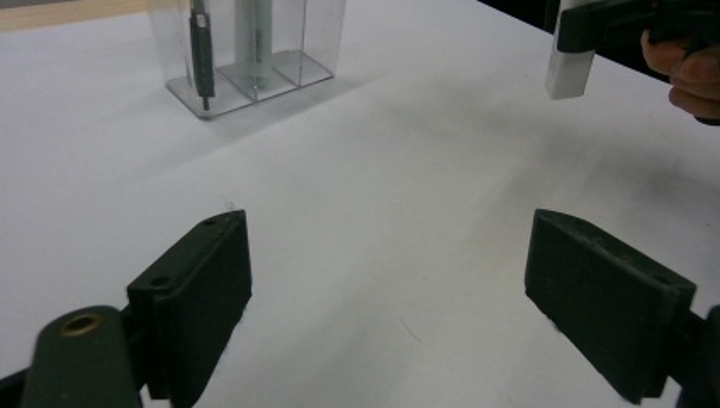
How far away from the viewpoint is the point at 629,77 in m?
0.44

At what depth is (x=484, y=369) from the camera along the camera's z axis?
0.17m

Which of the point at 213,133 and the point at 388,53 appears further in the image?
the point at 388,53

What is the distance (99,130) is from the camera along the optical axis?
0.23m

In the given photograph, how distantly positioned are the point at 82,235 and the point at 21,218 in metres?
0.03

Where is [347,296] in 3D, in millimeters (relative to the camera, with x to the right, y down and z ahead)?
(-5, 45, 179)

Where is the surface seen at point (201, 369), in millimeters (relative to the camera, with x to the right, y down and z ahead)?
(-31, 33, 72)

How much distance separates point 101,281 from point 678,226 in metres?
0.36

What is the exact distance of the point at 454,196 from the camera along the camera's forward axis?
0.793ft

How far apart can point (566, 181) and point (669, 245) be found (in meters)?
0.08

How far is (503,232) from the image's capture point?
227 millimetres

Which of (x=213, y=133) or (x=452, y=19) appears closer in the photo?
(x=213, y=133)

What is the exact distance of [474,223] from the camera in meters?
0.23

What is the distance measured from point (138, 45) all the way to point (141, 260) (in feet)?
0.73

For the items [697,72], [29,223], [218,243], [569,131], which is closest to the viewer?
[218,243]

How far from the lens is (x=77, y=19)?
357 millimetres

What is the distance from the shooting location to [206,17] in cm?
20.6
